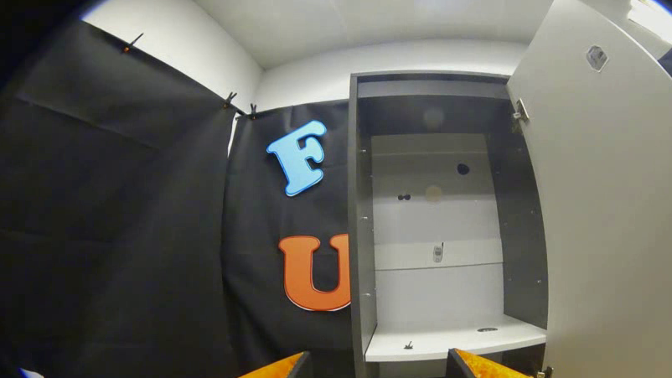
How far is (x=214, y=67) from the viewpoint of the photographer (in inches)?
60.44

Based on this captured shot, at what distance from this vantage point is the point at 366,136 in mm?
650

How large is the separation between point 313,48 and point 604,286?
7.680ft

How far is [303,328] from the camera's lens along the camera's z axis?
767 millimetres

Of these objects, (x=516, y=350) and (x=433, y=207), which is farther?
(x=433, y=207)

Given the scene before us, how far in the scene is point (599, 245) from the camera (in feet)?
0.71

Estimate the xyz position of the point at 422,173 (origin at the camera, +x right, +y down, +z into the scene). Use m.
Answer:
(0.235, -0.052, 0.710)

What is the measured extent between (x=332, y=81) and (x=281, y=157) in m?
1.00

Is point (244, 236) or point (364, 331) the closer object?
point (364, 331)

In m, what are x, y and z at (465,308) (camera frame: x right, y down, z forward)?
(0.332, 0.345, 0.570)

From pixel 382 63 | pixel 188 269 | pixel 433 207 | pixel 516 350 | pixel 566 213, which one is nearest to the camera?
pixel 566 213

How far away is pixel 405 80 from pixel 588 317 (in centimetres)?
60.7

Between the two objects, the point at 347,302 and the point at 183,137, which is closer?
the point at 347,302

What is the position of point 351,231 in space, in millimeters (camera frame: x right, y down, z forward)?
(24, 77, 419)

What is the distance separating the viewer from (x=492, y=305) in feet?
1.81

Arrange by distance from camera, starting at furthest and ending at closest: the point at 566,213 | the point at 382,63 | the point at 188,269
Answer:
the point at 382,63
the point at 188,269
the point at 566,213

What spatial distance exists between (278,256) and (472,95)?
2.659 ft

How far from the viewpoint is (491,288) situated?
56.7 cm

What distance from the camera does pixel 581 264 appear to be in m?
0.25

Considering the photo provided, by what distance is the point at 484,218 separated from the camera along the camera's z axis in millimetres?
630

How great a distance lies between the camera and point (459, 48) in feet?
5.21

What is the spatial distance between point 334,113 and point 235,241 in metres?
0.74

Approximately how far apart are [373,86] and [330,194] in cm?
51.9
